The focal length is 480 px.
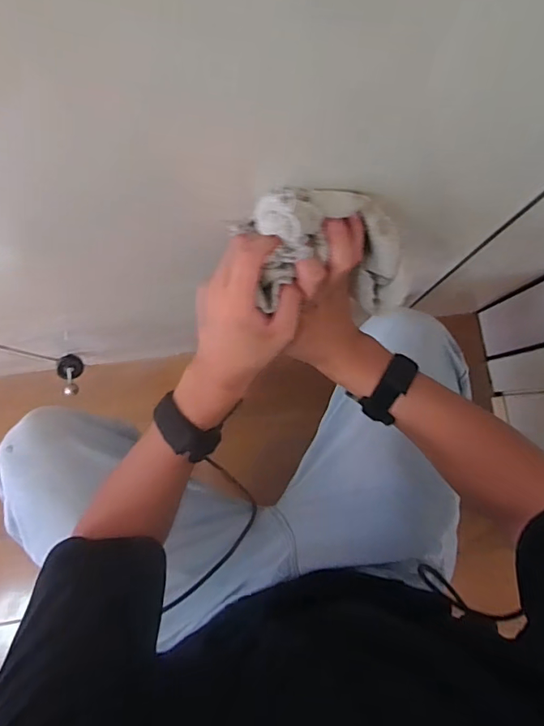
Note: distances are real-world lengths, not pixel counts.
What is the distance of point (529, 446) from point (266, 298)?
0.24 metres

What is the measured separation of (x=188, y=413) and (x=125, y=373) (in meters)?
0.61

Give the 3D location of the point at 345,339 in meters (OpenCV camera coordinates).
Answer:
(0.068, -0.022, 0.442)

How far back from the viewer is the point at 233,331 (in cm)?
36.8

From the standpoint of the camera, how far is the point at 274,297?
1.181 ft

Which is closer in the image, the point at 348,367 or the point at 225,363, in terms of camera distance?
the point at 225,363

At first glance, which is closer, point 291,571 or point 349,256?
point 349,256

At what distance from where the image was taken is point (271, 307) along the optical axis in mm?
363

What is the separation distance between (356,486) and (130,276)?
0.47m

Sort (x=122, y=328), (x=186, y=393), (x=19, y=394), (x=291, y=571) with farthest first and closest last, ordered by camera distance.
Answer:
(x=19, y=394)
(x=122, y=328)
(x=291, y=571)
(x=186, y=393)

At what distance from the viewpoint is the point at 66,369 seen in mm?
784

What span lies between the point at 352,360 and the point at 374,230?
0.431 feet

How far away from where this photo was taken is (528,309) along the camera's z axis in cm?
78.5

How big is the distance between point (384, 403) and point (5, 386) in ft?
2.73

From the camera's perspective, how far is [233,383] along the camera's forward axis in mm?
390

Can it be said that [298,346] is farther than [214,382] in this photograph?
Yes

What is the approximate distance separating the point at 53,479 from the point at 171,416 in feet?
0.79

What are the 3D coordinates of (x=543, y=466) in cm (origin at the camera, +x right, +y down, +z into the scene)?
(20.8, 7.9, 36.7)

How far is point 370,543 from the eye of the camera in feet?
1.74

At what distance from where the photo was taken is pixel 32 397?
0.99 m

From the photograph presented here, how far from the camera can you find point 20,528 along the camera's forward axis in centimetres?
55.2

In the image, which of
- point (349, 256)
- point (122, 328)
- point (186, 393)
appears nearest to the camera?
point (349, 256)

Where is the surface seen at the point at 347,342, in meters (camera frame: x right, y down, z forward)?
(0.070, -0.019, 0.442)
